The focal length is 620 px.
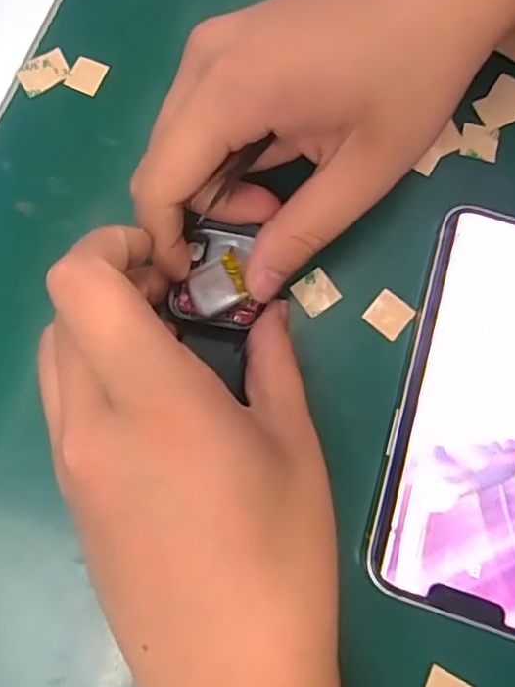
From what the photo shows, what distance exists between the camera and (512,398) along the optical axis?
243mm

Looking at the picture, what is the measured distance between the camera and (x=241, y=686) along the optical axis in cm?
17.5

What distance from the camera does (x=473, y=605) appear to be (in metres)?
0.232

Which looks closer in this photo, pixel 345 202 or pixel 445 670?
pixel 345 202

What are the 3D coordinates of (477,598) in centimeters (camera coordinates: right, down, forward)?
(7.3, 8.3, 23.2)

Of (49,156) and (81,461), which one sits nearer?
(81,461)

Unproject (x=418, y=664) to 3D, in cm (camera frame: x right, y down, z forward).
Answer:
(5.4, 10.6, 23.7)

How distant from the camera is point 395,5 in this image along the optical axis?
0.184m

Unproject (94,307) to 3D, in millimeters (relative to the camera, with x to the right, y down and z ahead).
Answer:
(-43, -10, 163)

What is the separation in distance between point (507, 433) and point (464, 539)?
0.040 metres

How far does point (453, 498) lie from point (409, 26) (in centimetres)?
16.0

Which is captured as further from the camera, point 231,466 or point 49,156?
point 49,156

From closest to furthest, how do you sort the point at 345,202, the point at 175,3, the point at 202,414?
the point at 202,414
the point at 345,202
the point at 175,3

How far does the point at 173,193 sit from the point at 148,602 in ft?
0.381

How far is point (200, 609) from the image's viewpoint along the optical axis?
0.571 ft

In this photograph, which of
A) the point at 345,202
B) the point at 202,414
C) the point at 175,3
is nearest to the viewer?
the point at 202,414

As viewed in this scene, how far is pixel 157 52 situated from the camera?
255 mm

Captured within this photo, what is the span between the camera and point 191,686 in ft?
0.586

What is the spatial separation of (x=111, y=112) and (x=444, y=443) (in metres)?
0.185

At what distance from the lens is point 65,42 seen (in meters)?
0.252

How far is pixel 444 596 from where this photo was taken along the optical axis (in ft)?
0.759

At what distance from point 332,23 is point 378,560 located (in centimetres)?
17.8

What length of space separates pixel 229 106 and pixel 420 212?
0.361 ft
